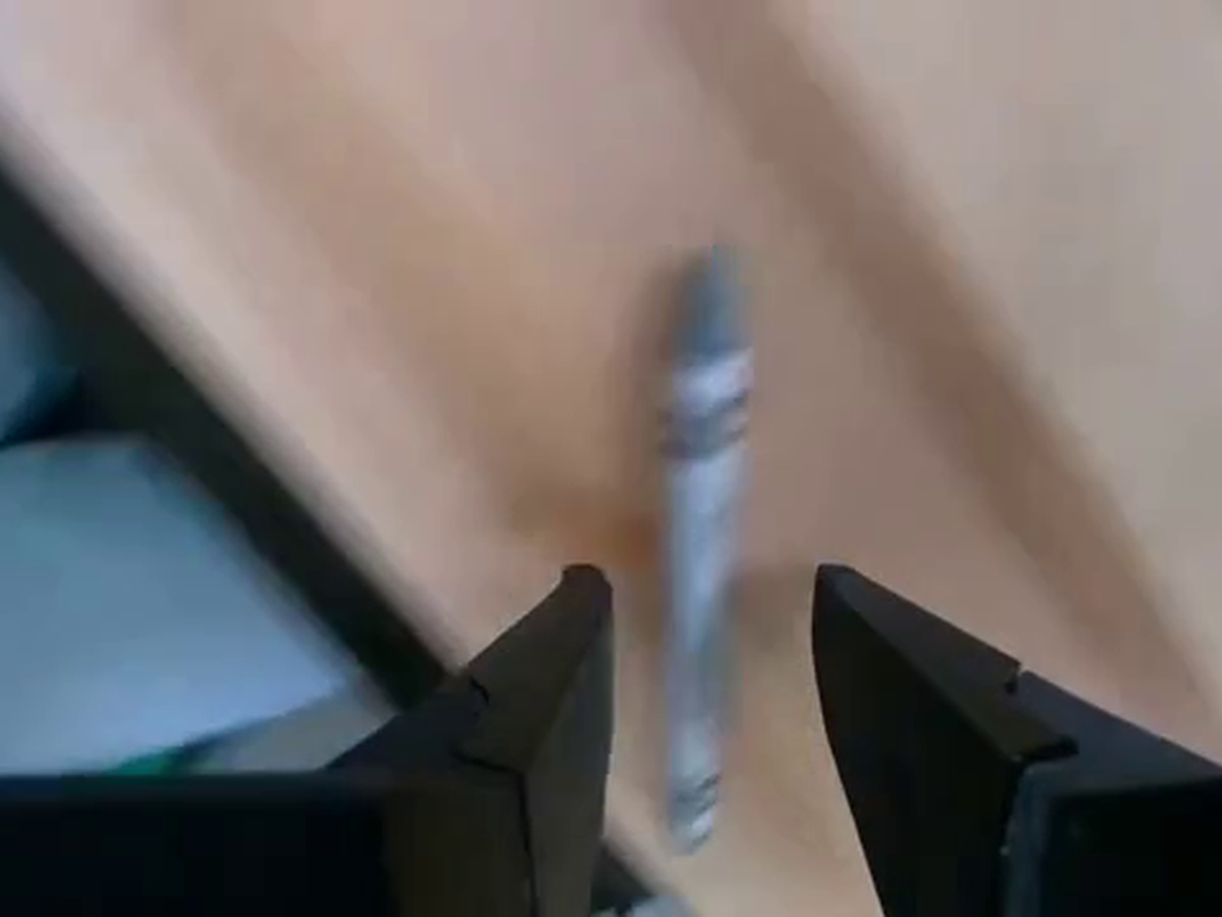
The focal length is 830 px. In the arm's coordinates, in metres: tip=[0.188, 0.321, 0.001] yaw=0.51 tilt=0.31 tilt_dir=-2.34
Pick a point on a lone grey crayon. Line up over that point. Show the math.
Lone grey crayon: pixel (703, 485)
Spot straight below the gripper: (738, 567)
Offset right in the picture ~ -0.005 m
Offset up in the picture ~ 0.013 m
Picture right, in the arm's axes = (cos(yaw), sin(yaw)) = (cos(0.51), sin(0.51)) = (0.873, 0.488)
Picture up, in the arm's axes = (-sin(yaw), cos(yaw)) = (-0.488, 0.873)
Move = offset right * picture right + offset up * picture up = -0.005 * (0.873, 0.488) + 0.013 * (-0.488, 0.873) = (-0.011, 0.009) m
Goal = tip + move = (0.188, 0.321) + (-0.011, 0.009) = (0.177, 0.330) m
Distance to move = sqrt((-0.011)**2 + 0.009**2) = 0.014 m
Lined up already (within 0.02 m)? 0.014 < 0.02, so yes
